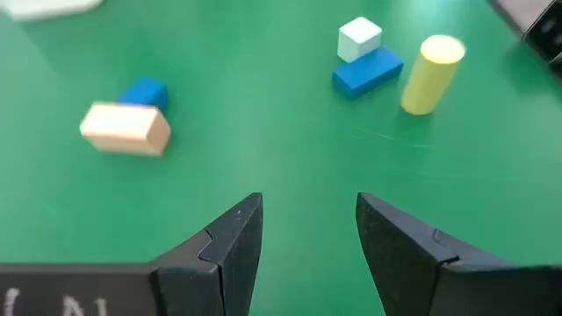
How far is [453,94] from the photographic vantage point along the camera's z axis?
10.43 inches

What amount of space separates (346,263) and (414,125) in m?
0.137

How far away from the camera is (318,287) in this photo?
19.0 cm

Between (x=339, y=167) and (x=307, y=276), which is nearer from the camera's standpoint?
(x=307, y=276)

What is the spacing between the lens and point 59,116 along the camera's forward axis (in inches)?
11.22

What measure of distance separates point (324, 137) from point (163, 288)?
0.222 meters

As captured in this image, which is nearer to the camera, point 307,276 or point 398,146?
point 307,276

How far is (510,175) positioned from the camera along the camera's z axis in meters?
0.221

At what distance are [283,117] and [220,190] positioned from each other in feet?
0.292

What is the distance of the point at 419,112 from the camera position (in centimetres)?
25.1

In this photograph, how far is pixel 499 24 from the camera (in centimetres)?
31.0

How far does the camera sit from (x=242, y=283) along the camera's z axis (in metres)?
0.078

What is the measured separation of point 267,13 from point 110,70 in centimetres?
19.5

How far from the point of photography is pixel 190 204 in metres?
0.226

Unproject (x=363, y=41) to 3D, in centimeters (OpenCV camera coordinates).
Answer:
(7.5, -11.1, 26.4)

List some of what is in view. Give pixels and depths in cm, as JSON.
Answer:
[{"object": "pink block", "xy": [125, 129], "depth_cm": 23.0}]

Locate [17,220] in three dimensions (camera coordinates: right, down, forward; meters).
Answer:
(-0.216, 0.049, 0.229)

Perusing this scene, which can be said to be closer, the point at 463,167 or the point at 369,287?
the point at 369,287
